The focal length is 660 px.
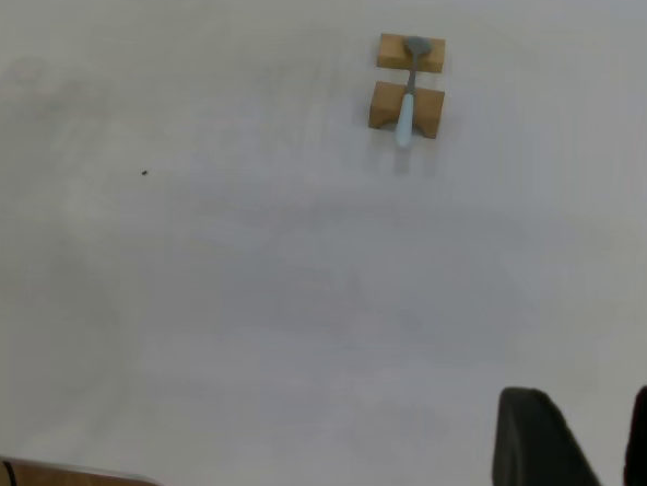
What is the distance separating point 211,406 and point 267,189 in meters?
0.188

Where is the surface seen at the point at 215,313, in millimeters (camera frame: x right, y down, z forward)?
(-82, 54, 505)

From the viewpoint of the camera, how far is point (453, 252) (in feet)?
1.753

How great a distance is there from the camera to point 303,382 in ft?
1.572

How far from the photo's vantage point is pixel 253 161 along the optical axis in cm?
57.7

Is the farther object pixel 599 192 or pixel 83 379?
pixel 599 192

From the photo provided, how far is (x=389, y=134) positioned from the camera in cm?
59.4

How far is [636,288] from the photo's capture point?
520 mm

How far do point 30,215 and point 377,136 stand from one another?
300 mm

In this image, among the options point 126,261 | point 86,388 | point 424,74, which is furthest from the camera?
point 424,74

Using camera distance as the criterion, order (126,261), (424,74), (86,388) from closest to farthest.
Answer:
1. (86,388)
2. (126,261)
3. (424,74)

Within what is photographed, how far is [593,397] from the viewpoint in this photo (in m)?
0.476

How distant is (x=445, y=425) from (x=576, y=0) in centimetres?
46.3

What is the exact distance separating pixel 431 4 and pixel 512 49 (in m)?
0.095

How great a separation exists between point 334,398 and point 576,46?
0.420 metres

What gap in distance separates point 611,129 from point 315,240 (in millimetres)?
287

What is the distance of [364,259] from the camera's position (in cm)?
53.0

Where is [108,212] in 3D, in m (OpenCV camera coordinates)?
(-0.176, -0.025, 0.549)

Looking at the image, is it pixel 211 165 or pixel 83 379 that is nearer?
pixel 83 379

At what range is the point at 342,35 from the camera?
2.143ft

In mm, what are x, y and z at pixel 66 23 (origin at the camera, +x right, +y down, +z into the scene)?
(-250, -213, 657)

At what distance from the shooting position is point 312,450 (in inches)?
17.92

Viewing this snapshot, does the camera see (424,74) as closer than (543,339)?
No
